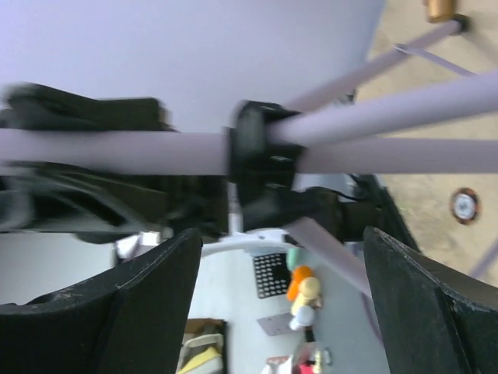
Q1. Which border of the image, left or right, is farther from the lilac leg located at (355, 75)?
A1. Left.

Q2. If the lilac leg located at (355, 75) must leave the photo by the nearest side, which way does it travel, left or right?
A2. Right.

